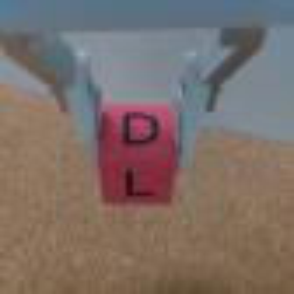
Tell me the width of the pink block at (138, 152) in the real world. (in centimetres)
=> I'd say 3.5 cm.
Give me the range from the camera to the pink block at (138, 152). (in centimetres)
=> It's 16.7 cm away.
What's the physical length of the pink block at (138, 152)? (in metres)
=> I'd put the pink block at (138, 152) at 0.050 m.
